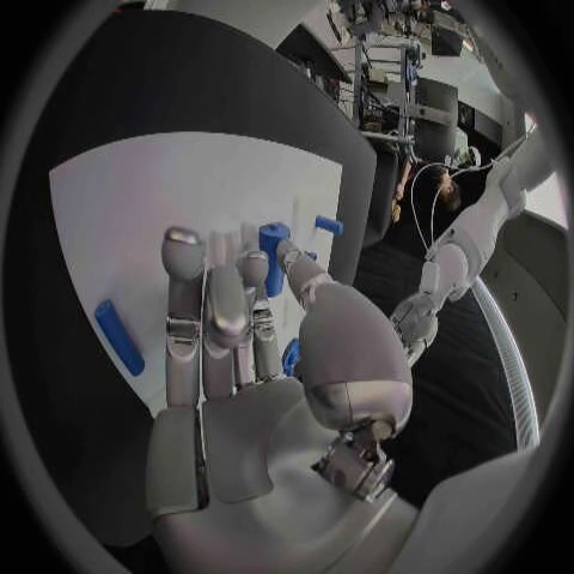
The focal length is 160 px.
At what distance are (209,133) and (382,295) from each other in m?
1.731

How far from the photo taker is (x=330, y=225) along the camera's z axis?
23.6 centimetres

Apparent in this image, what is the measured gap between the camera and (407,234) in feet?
7.498

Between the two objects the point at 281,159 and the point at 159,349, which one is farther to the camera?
the point at 281,159

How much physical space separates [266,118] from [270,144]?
23 millimetres

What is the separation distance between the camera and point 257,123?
0.414 ft

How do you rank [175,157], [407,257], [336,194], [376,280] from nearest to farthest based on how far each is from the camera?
[175,157]
[336,194]
[376,280]
[407,257]

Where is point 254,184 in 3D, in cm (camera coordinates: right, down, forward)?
(-2.7, -8.0, 14.5)

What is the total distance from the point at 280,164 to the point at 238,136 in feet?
0.195

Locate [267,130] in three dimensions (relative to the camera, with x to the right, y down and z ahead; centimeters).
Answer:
(-1.5, -12.9, 13.7)

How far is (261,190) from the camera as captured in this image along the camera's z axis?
15.4cm

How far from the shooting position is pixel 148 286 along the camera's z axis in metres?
0.097

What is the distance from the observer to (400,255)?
2.151m

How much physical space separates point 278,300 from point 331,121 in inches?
10.30

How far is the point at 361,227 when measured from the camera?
1.907 ft

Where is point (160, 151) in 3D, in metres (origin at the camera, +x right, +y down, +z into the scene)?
(-0.081, -0.072, 0.074)

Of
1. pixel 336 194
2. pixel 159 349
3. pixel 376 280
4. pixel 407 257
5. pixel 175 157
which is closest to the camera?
pixel 175 157

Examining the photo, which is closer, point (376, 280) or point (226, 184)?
point (226, 184)

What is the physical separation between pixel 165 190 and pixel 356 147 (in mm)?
423

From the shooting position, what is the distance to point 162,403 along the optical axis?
12.6 centimetres

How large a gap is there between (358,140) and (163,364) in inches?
19.96

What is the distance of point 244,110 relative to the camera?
0.111 meters

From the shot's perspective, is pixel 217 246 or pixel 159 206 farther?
pixel 217 246
